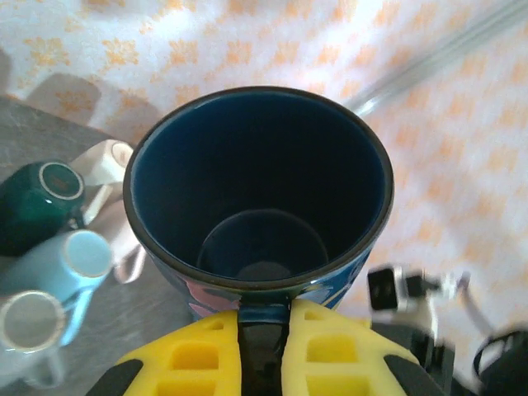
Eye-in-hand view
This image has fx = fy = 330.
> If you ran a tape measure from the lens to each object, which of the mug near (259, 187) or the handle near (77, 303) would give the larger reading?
the handle
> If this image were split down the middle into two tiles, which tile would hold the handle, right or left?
left
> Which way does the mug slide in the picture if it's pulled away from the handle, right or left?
right
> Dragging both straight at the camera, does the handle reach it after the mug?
yes
